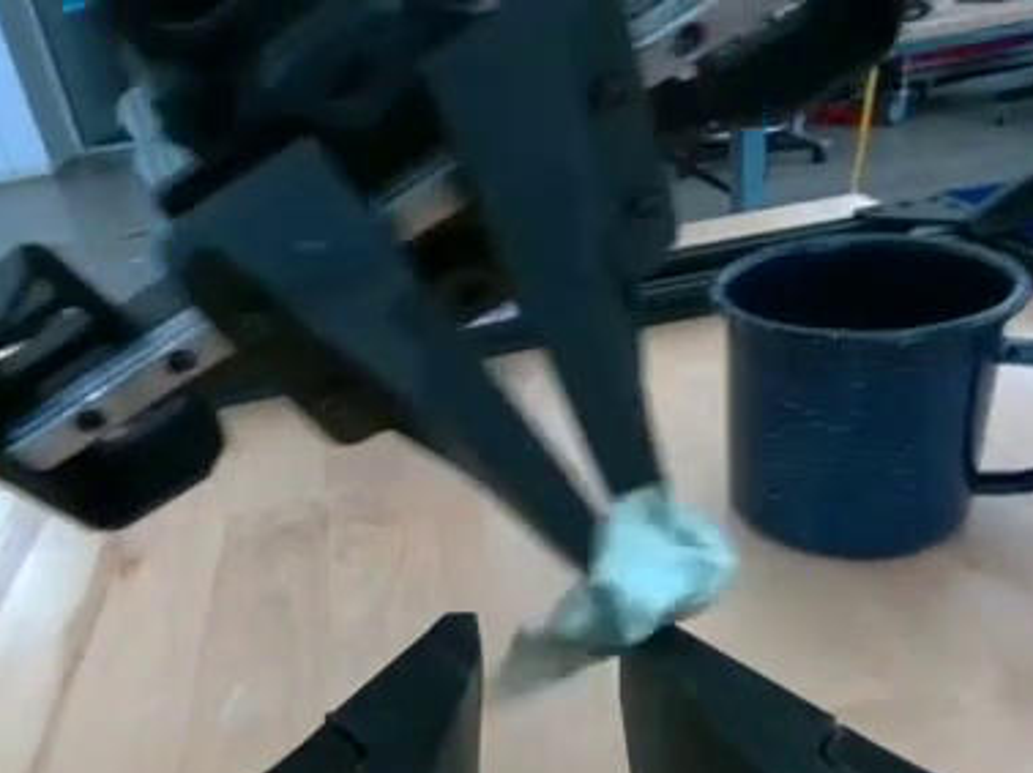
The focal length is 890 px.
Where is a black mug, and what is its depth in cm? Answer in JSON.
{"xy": [834, 468], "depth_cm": 29.6}
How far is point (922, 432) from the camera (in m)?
0.283
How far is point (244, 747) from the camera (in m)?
0.279
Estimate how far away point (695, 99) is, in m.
0.170
